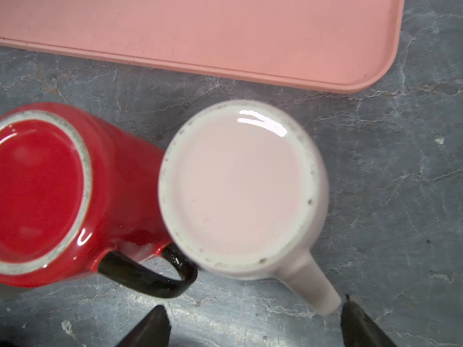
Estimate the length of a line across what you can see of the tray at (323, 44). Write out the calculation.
Real size ≈ 33.5 cm
Opposite edges: (4, 45), (397, 45)
Size in the image = 397 − 4 = 393 px
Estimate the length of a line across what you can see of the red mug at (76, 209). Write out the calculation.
Real size ≈ 7.2 cm
Opposite edges: (72, 277), (84, 112)
Size in the image = √((84 − 72)² + (277 − 112)²) = 165 px
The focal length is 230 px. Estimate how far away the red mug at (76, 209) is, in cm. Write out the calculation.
Distance = focal length × real size / size in the image = 230 × 7.2 / 165 = 10.0 cm
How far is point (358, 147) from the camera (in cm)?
17.0
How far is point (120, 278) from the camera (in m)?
0.11
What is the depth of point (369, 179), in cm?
16.7
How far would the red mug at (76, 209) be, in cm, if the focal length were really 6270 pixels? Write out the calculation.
Distance = focal length × real size / size in the image = 6270 × 7.2 / 165 = 273.6 cm
